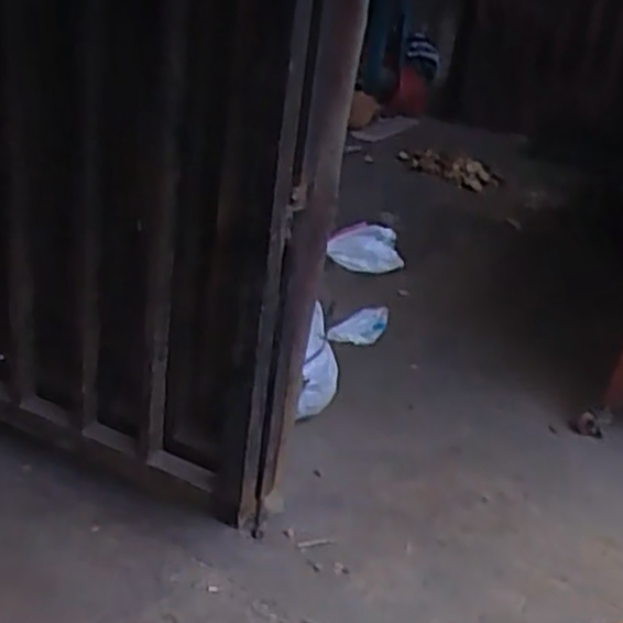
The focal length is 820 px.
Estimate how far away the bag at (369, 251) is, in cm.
115.2
